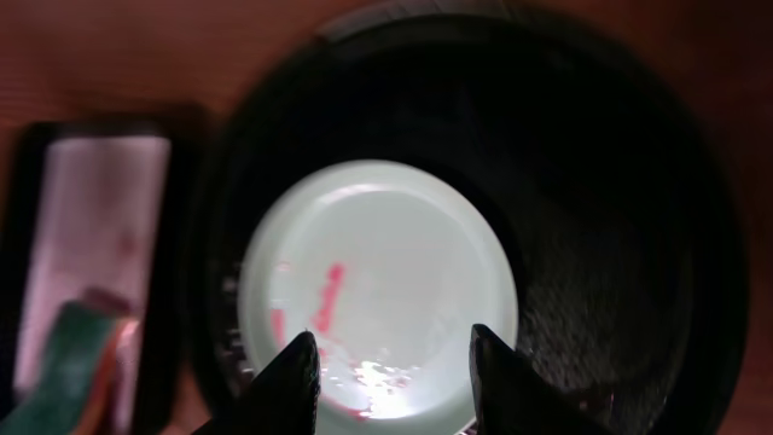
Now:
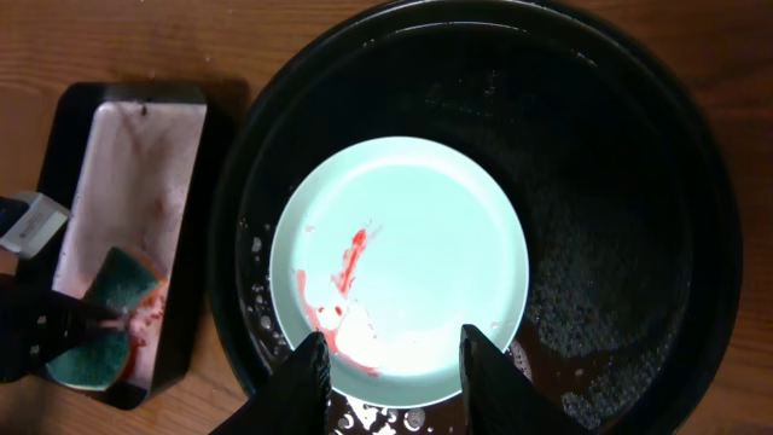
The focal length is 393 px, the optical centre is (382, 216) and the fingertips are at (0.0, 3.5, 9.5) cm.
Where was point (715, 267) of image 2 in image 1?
[718, 289]
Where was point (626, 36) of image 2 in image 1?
[605, 39]
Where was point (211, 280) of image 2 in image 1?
[185, 323]
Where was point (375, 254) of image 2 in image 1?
[352, 289]
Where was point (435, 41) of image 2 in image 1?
[401, 61]
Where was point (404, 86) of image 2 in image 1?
[368, 107]
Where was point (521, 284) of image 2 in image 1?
[509, 314]
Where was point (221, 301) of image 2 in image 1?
[195, 347]
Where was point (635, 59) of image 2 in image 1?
[616, 64]
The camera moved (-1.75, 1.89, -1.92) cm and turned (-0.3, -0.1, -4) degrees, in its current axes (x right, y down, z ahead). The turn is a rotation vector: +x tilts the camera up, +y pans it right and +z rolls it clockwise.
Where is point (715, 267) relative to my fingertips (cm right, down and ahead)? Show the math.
In image 1: (718, 289)
Lens distortion: small
With the camera's turn undone = (718, 289) rotated by (0.3, 0.1, 4) degrees = (713, 310)
Disparity in y = 310 − 267 = 43 px
Pixels from centre = 310 − 216 = 94 px
Depth = (focal length × move down − pixels from centre × move ahead) / disparity = (393 × 1.89 − 94 × (-1.92)) / 43 = (742.77 − (-180.48)) / 43 = 923.25 / 43 = 21.5 cm
Right of the camera ≈ 18.5 cm
Down from the camera ≈ 2.9 cm
From the fingertips = (right, down, depth) − fingertips = (18.5, 2.9, 21.5) − (0.0, 3.5, 9.5) = (18.5, -0.6, 12.0) cm
Between the fingers? no
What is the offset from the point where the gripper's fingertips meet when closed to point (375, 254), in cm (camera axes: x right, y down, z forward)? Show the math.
In image 1: (352, 289)
Lens distortion: small
With the camera's turn undone = (352, 289) rotated by (0.3, 0.1, 4) degrees = (348, 285)
Disparity in y = 285 − 254 = 31 px
Pixels from centre = 285 − 216 = 69 px
Depth = (focal length × move down − pixels from centre × move ahead) / disparity = (393 × 1.89 − 69 × (-1.92)) / 31 = (742.77 − (-132.48)) / 31 = 875.25 / 31 = 28.2 cm
Right of the camera = (x − centre x) × depth / focal length = (375 − 382) × 28.2 / 393 = -0.5 cm
Down from the camera = (y − centre y) × depth / focal length = (254 − 216) × 28.2 / 393 = 2.7 cm
From the fingertips = (right, down, depth) − fingertips = (-0.5, 2.7, 28.2) − (0.0, 3.5, 9.5) = (-0.5, -0.8, 18.7) cm
Between the fingers? no
